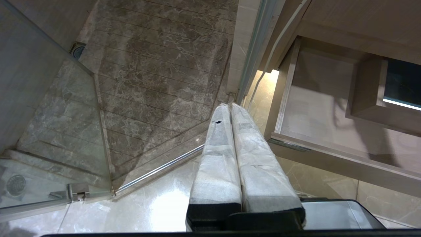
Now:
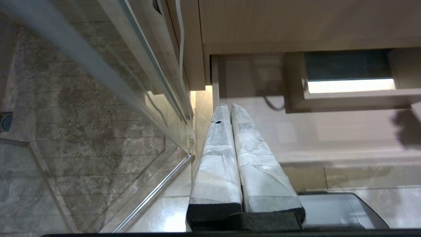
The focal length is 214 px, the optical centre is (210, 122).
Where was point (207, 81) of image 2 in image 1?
[276, 64]
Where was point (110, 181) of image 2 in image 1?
[151, 130]
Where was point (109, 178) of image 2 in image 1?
[152, 127]
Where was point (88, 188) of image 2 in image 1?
[131, 131]
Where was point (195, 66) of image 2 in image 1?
[278, 43]
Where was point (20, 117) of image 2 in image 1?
[90, 50]
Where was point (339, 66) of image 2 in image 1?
[410, 90]
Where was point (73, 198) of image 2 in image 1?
[115, 134]
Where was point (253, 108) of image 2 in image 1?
[314, 102]
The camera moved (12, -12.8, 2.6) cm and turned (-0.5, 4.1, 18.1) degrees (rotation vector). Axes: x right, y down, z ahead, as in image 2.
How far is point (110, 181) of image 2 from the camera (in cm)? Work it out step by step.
Match in image 1: (151, 130)
Lens distortion: small
With the camera's turn undone = (151, 130) rotated by (0.5, -4.1, -18.1) degrees = (140, 149)
Shift in y = 149 - 181 = -32 px
Pixels from centre = 149 - 122 = 27 px
Depth = (focal length * move down - pixels from centre * move ahead) / shift = (214 * (-12.8) - 27 * 2.6) / (-32) = (-2739.2 - 70.2) / (-32) = -2809.4 / (-32) = 87.8 cm
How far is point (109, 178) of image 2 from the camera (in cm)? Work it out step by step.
Match in image 1: (152, 127)
Lens distortion: small
With the camera's turn undone = (152, 127) rotated by (0.5, -4.1, -18.1) degrees = (140, 146)
Shift in y = 146 - 178 = -32 px
Pixels from centre = 146 - 122 = 24 px
Depth = (focal length * move down - pixels from centre * move ahead) / shift = (214 * (-12.8) - 24 * 2.6) / (-32) = (-2739.2 - 62.4) / (-32) = -2801.6 / (-32) = 87.5 cm
